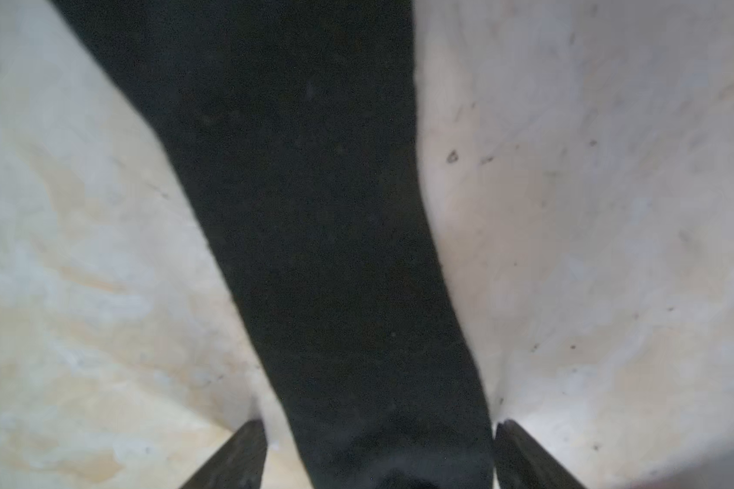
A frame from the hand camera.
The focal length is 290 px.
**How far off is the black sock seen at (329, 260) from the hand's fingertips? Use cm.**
~5.9 cm

